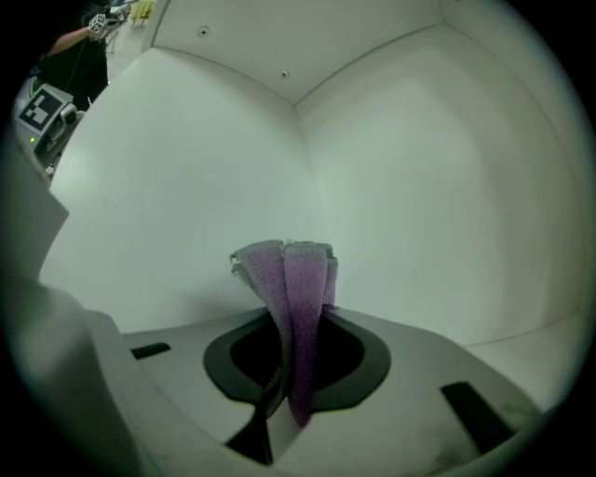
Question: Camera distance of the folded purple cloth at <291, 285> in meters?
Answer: 0.08

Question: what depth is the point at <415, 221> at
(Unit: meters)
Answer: 0.11

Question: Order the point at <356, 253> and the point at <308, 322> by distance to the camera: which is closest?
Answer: point at <308, 322>

